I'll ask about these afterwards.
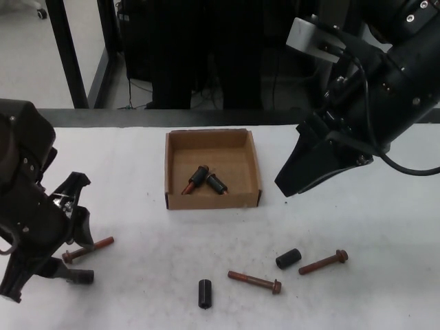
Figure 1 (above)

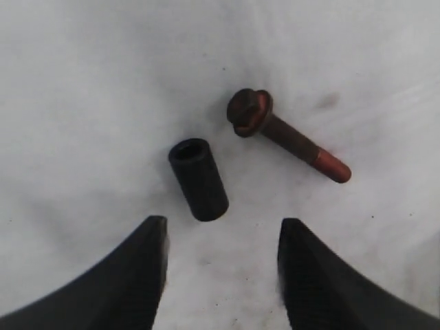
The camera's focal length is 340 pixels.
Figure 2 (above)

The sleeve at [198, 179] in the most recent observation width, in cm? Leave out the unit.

1.7

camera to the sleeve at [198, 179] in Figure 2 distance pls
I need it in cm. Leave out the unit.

13.9

